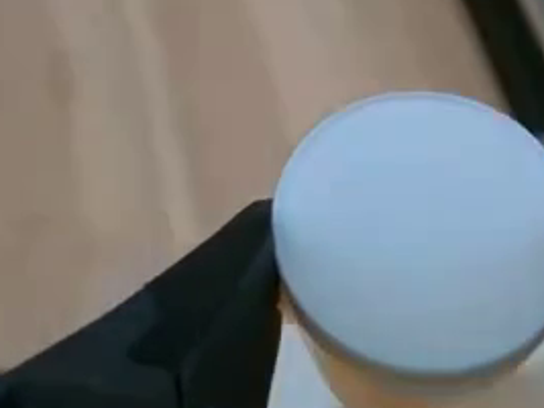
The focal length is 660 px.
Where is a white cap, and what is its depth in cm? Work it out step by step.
Location: (424, 205)
Opposite edges: (426, 92), (426, 374)
Span in the image = 374 - 92 = 282 px
Actual span ≈ 4.2 cm
Depth = focal length * actual span / span in the image = 660 * 4.2 / 282 = 9.8 cm
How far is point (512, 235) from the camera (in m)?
0.092
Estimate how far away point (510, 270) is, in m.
0.090
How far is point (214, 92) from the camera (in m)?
0.294
